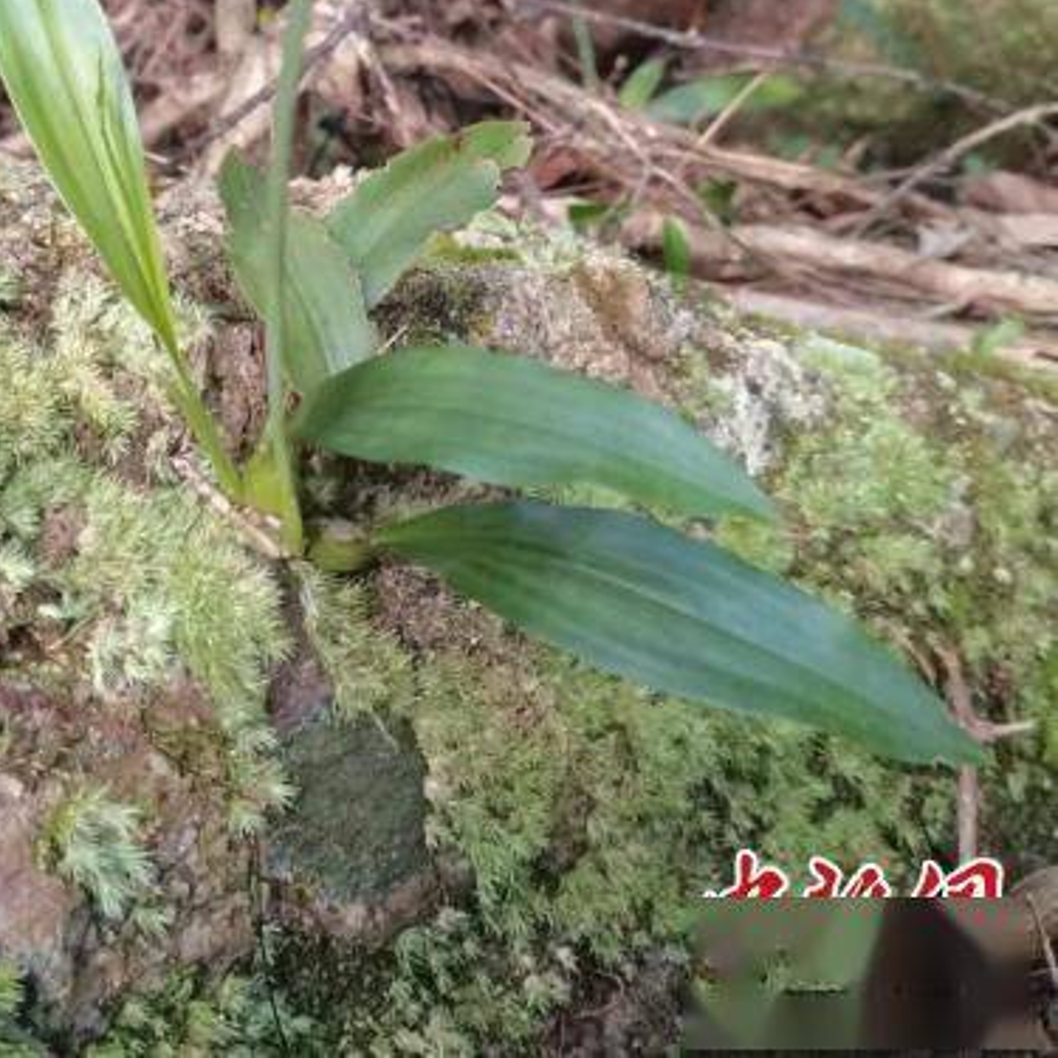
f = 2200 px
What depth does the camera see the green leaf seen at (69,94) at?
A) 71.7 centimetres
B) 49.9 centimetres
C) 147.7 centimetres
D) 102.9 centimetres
B) 49.9 centimetres
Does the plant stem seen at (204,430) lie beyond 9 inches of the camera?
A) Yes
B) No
A) Yes
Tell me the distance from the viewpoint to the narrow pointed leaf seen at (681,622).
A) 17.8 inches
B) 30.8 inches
A) 17.8 inches
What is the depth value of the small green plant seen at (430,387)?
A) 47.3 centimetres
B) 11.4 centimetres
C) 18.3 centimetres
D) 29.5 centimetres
A) 47.3 centimetres
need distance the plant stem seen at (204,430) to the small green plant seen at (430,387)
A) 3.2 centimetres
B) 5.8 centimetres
B) 5.8 centimetres
